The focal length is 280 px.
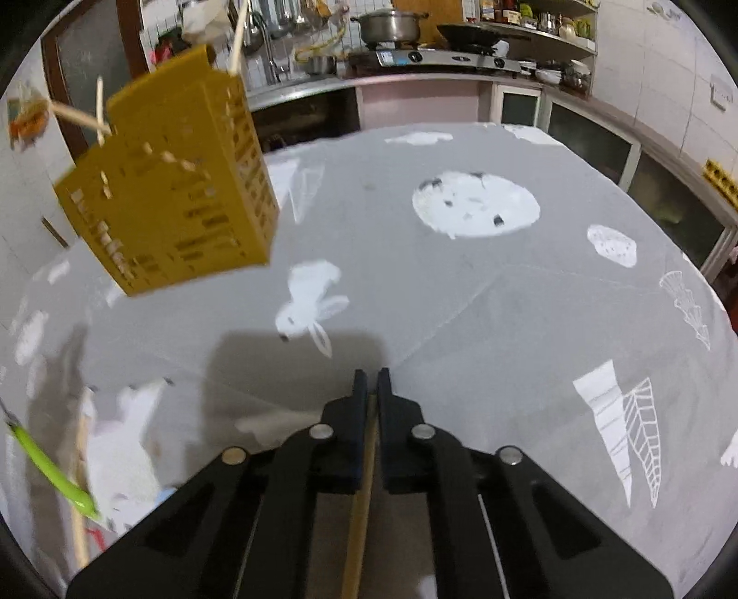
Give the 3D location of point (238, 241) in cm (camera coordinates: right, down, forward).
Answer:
(-8.7, -4.1, 17.1)

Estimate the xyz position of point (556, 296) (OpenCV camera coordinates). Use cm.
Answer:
(11.5, -0.4, 14.8)

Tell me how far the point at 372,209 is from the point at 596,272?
17.7 centimetres

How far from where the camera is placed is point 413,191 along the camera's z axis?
0.221m

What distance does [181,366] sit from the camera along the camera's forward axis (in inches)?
5.58

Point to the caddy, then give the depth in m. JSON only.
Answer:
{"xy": [175, 198], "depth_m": 0.137}

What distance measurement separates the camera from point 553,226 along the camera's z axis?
187 millimetres

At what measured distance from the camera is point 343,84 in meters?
0.700

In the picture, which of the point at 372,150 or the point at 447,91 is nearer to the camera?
the point at 372,150

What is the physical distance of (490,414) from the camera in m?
0.114

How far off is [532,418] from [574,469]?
36mm

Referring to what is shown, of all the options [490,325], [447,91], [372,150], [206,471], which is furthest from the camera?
[447,91]

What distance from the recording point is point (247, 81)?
0.927 m

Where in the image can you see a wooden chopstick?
(362, 498)

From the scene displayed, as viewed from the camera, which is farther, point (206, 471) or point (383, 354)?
point (383, 354)

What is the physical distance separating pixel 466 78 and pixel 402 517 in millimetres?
1206

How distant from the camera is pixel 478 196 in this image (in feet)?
0.698

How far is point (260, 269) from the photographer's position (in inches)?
7.25

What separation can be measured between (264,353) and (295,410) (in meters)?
0.038
